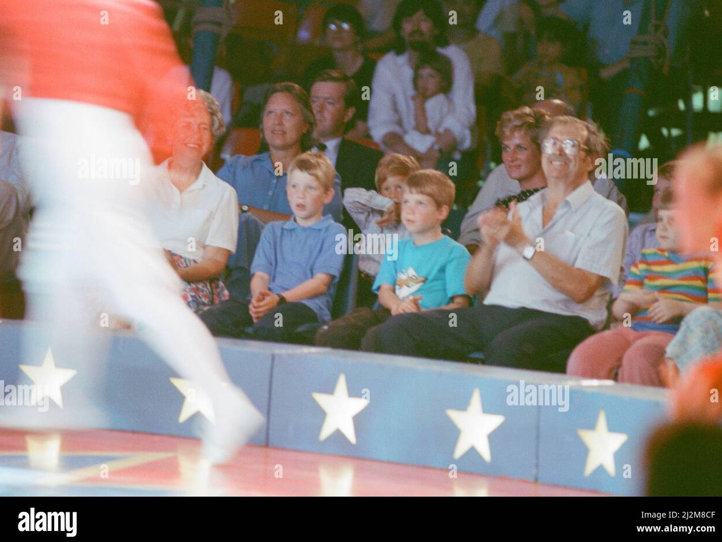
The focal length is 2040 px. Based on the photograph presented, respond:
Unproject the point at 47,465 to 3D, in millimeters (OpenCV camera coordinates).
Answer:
(-939, 583, 6123)

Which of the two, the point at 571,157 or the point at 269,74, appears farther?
the point at 269,74

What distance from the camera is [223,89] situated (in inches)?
429

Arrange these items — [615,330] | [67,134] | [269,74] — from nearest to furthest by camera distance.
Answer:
[67,134] < [615,330] < [269,74]

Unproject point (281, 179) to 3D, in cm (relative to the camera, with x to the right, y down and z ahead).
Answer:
(-37, -43, 956)

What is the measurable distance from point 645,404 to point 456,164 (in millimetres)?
3578

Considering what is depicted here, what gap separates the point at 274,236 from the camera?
9025mm

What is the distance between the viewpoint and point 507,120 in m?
8.60

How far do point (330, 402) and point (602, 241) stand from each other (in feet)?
4.07

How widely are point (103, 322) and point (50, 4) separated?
9.76ft

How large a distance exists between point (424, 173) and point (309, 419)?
1519 millimetres

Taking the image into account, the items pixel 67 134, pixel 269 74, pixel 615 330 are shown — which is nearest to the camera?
pixel 67 134

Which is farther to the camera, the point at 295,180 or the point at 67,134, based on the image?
the point at 295,180

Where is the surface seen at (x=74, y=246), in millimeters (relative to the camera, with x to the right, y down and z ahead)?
(-802, -67, 5701)

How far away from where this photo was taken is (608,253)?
25.0 ft

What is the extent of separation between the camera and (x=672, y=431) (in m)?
2.36

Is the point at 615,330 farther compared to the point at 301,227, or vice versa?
the point at 301,227

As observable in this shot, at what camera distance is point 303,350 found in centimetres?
754

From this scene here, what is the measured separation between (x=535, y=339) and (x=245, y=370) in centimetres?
108

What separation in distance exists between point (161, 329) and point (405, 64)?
4.90 meters

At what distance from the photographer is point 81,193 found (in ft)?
18.5

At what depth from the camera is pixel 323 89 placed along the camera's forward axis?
32.2ft

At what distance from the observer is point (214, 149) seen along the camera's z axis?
34.4ft
